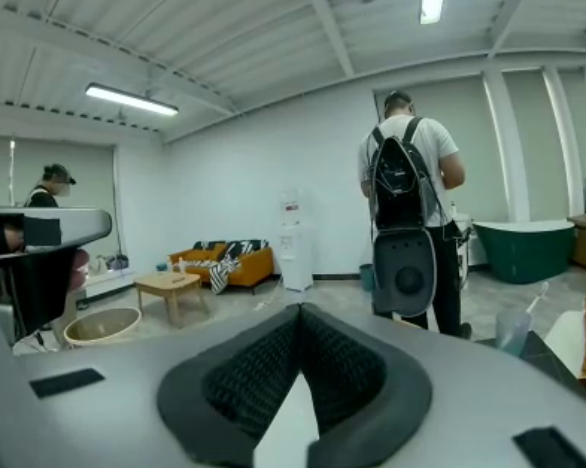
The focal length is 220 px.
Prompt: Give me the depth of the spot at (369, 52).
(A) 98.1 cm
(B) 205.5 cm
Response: (B) 205.5 cm

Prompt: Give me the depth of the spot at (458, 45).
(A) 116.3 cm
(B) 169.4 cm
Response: (B) 169.4 cm

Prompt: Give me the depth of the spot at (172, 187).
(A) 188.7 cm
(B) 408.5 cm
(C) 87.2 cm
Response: (B) 408.5 cm

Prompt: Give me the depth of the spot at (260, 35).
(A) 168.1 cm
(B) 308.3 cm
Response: (A) 168.1 cm

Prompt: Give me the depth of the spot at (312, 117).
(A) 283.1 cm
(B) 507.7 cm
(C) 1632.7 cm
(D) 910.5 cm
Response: (A) 283.1 cm

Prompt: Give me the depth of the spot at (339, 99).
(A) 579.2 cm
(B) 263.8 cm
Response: (B) 263.8 cm

